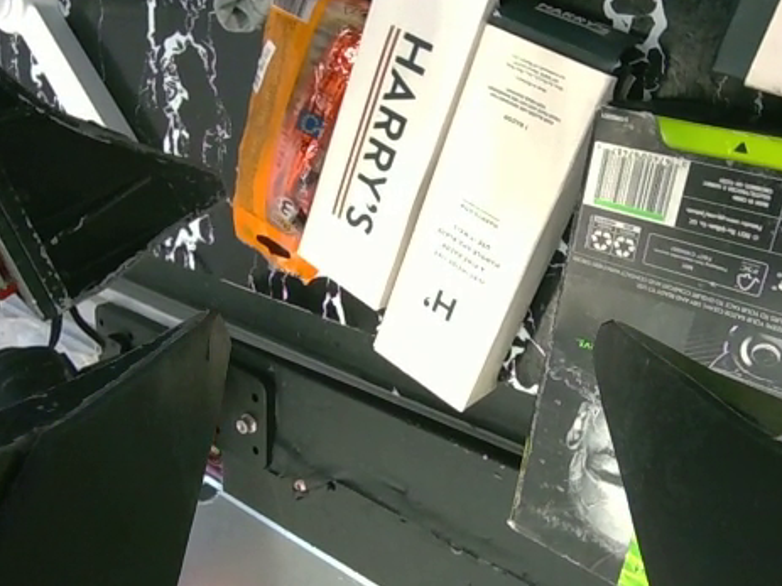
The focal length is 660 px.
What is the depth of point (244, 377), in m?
0.439
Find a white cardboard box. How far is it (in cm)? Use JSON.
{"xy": [504, 193], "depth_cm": 27.1}
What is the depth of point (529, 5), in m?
0.261
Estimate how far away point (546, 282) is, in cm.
30.7
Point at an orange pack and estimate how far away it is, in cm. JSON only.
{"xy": [313, 24], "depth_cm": 32.4}
